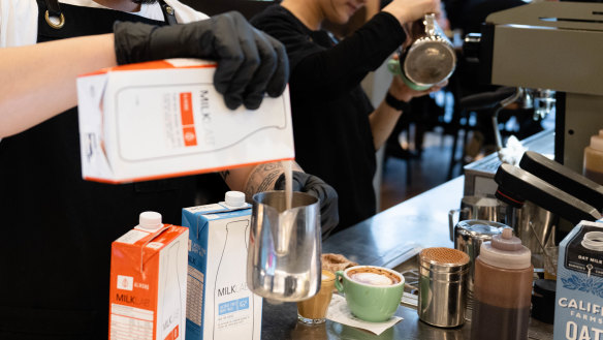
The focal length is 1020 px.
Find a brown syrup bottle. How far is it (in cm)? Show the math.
Location: (502, 289)
Endpoints: (498, 339), (507, 227)
Span in pixels = √((507 - 498)² + (339 - 227)²) = 112 px
Physical span ≈ 13.3 cm
Distance from the camera = focal length × physical span / span in pixels = 1020 × 13.3 / 112 = 121.1 cm
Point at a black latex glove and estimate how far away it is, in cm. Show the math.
Location: (219, 44)
Endpoints: (114, 28), (287, 71)
Span in pixels = √((287 - 114)² + (71 - 28)²) = 178 px
Physical span ≈ 17.6 cm
Distance from the camera = focal length × physical span / span in pixels = 1020 × 17.6 / 178 = 100.9 cm
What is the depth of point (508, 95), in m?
1.798
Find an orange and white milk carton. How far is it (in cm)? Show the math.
Location: (172, 123)
Endpoints: (80, 119), (292, 131)
Span in pixels = √((292 - 80)² + (131 - 119)²) = 212 px
Physical span ≈ 20.2 cm
Distance from the camera = focal length × physical span / span in pixels = 1020 × 20.2 / 212 = 97.2 cm
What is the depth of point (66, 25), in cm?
131.3
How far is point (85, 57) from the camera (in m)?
1.097
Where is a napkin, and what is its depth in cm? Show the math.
Location: (351, 320)
Endpoints: (328, 307), (387, 328)
Span in pixels = √((387 - 328)² + (328 - 307)²) = 63 px
Physical span ≈ 8.2 cm
Distance from the camera = focal length × physical span / span in pixels = 1020 × 8.2 / 63 = 132.8 cm
